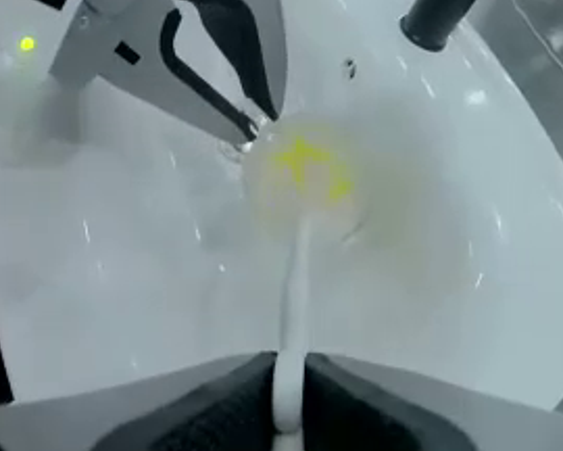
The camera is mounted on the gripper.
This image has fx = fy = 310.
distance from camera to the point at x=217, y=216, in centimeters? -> The point at x=217, y=216 sits about 17.7 centimeters away.
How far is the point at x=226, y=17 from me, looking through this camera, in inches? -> Around 6.0 inches.
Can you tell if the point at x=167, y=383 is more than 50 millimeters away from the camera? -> yes
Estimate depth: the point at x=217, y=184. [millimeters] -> 182 millimeters from the camera.
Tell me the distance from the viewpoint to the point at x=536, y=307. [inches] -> It's about 7.1 inches away.
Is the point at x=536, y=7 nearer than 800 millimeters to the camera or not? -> no
